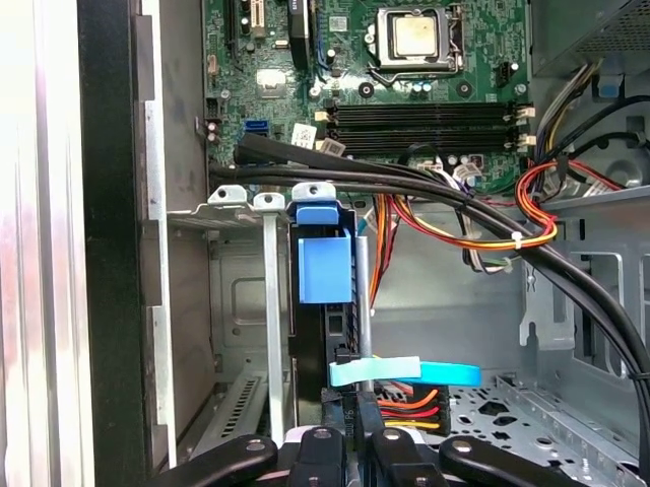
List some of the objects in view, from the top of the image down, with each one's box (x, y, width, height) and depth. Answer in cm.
green motherboard: [204, 0, 324, 192]; 30.1 cm
computer processor: [365, 6, 98, 67]; 30.0 cm
multicolored wire bundle: [535, 61, 67, 100]; 29.8 cm
black cable bundle: [536, 95, 114, 69]; 29.0 cm
black memory slot: [336, 102, 177, 12]; 30.3 cm
black memory slot: [328, 114, 181, 16]; 29.9 cm
black cable bundle: [212, 146, 438, 336]; 23.2 cm
multicolored wire bundle: [515, 160, 106, 76]; 26.5 cm
multicolored wire bundle: [378, 382, 62, 48]; 17.1 cm

